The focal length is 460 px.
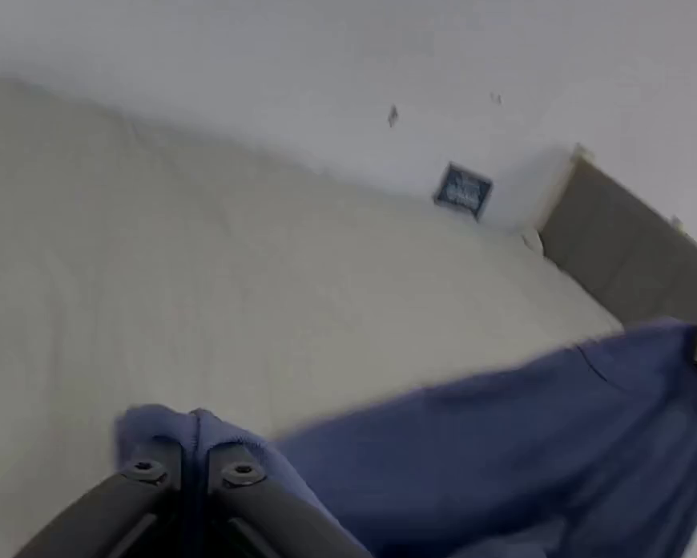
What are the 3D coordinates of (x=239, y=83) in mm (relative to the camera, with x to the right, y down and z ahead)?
(-235, -455, 975)

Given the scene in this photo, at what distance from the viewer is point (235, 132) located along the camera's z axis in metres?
1.041

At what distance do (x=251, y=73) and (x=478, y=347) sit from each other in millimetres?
759

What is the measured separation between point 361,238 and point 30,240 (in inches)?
22.62

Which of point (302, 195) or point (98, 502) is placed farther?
point (302, 195)

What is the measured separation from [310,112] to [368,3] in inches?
11.93

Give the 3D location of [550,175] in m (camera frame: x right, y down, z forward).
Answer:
(0.656, -0.303, 1.367)

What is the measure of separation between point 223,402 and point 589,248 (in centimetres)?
111.5

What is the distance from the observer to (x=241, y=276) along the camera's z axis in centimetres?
58.0

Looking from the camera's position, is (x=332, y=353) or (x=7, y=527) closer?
(x=7, y=527)

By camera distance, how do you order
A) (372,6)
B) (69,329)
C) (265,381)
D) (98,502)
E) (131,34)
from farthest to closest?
(372,6) > (131,34) > (265,381) > (69,329) > (98,502)

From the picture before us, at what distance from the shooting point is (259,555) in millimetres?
68

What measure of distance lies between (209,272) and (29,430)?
311 millimetres

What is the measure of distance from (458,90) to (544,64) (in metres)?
0.299

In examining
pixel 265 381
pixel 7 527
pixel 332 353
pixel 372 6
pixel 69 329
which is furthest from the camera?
pixel 372 6

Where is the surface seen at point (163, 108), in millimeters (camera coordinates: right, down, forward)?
(-417, -402, 952)

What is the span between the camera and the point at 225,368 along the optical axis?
0.443 metres

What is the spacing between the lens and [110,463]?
0.296 metres

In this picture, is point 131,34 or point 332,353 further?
point 131,34

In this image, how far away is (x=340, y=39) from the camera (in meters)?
0.985

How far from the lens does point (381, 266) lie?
79.3cm

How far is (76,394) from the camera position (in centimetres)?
32.8

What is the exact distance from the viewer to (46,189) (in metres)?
0.520
